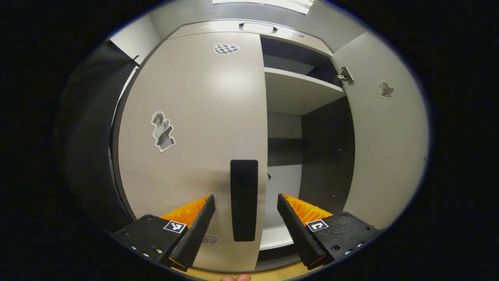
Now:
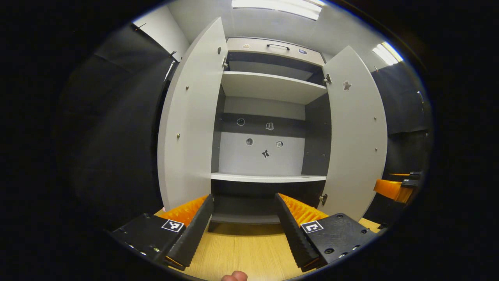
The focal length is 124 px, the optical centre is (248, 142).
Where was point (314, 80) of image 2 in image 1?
[316, 77]
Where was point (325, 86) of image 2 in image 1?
[340, 86]
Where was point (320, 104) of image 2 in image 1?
[329, 115]
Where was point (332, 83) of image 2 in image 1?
[355, 82]
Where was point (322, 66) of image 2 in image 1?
[331, 57]
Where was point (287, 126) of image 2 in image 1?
[276, 148]
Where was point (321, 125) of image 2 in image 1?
[331, 150]
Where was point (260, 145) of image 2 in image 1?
hidden
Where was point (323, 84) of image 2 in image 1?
[336, 84]
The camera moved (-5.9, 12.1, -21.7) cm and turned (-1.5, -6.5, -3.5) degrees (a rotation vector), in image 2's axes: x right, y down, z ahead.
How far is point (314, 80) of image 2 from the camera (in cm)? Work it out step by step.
Same point in image 1: (316, 77)
Lens distortion: too large to triangulate
Depth ≈ 49.6 cm
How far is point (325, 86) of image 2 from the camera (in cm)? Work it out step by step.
Same point in image 1: (340, 86)
Lens distortion: too large to triangulate
Depth ≈ 41.5 cm
